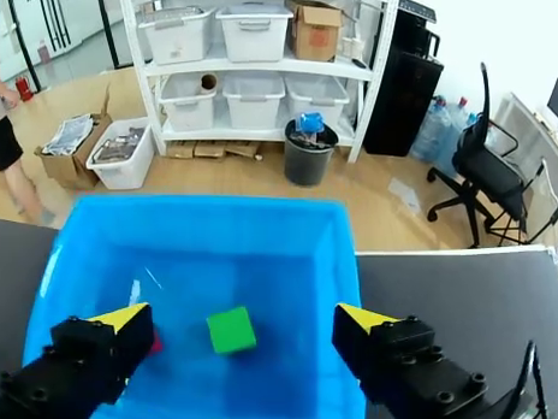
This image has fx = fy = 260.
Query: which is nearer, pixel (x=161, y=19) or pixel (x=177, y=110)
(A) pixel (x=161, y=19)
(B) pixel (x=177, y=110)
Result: A
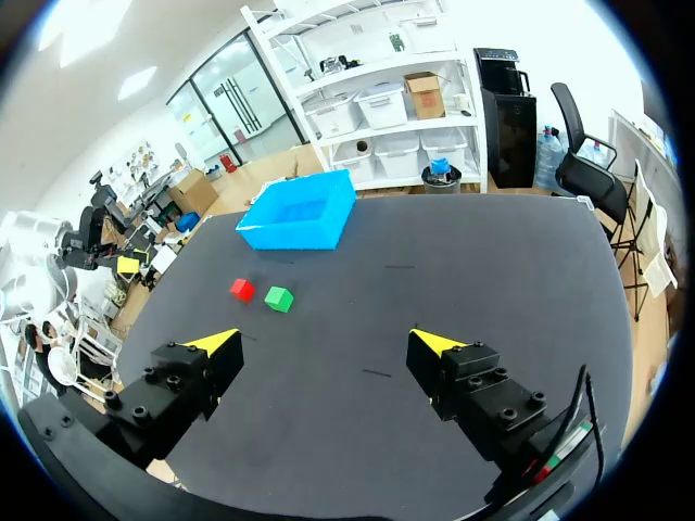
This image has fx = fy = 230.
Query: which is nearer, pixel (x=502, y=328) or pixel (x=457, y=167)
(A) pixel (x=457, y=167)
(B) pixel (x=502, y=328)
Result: B
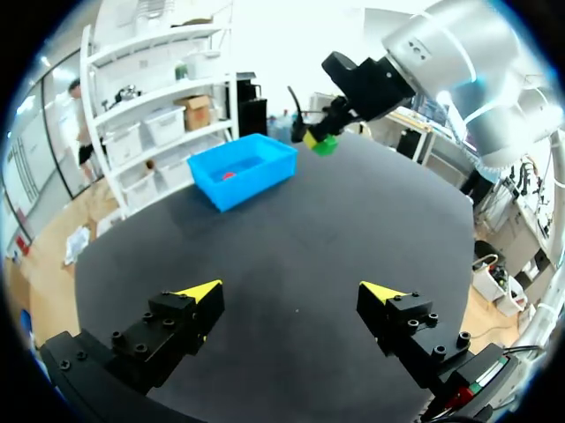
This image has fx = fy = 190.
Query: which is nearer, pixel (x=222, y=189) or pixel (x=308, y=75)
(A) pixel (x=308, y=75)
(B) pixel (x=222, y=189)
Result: B
